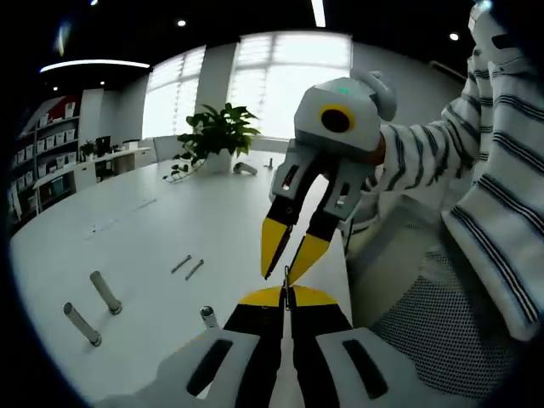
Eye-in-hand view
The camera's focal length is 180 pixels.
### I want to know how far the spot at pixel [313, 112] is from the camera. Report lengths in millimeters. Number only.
123

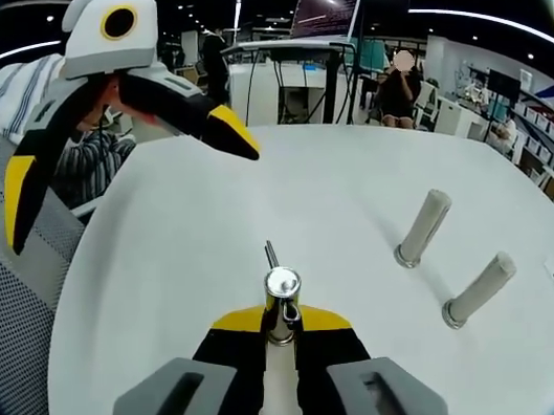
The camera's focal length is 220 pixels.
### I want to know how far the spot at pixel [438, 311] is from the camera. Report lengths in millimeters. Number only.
118

